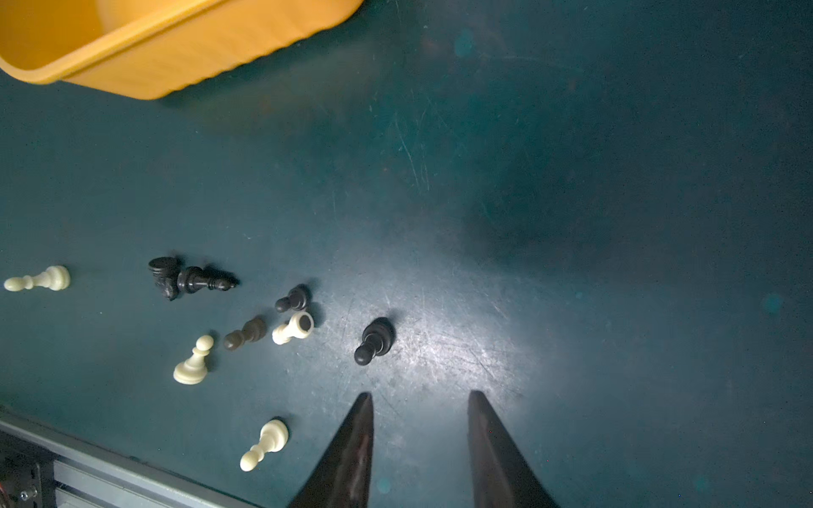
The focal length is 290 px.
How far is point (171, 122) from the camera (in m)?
0.23
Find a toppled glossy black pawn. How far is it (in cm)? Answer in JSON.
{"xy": [297, 300], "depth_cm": 20.7}
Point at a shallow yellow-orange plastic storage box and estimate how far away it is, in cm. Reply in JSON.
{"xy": [134, 48], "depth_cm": 15.5}
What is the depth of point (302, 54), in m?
0.20
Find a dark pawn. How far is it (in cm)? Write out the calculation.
Location: (379, 332)
Edges: (362, 336), (389, 349)
Size in the image = sqrt((389 - 362)**2 + (349 - 336)**2) = 30 px
Real size ~ 2.0 cm
Distance = focal length * real size / size in the image = 290 * 2.0 / 30 = 19.3 cm
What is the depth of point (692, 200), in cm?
15.4
